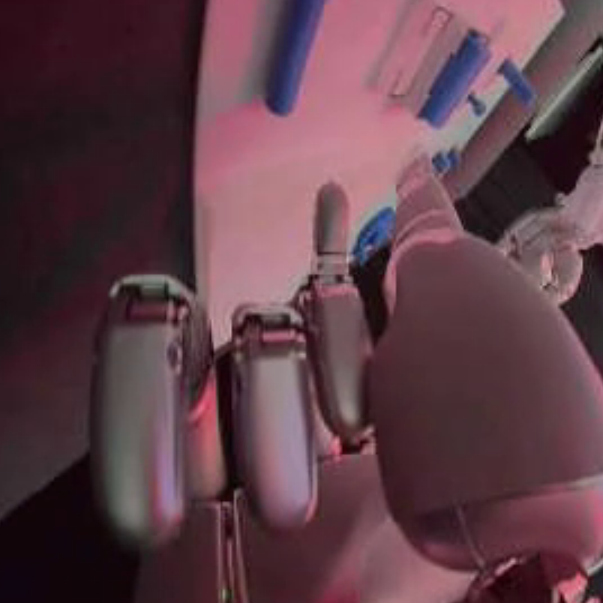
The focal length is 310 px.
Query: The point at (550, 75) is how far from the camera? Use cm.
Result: 33.8 centimetres.
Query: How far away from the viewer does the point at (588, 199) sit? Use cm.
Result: 24.0 centimetres.
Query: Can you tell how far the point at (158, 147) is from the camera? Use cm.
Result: 12.5 centimetres.
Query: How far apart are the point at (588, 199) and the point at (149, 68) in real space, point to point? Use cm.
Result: 42.1 centimetres.
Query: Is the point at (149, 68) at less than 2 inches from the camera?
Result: No.
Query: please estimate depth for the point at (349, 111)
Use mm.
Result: 177 millimetres.
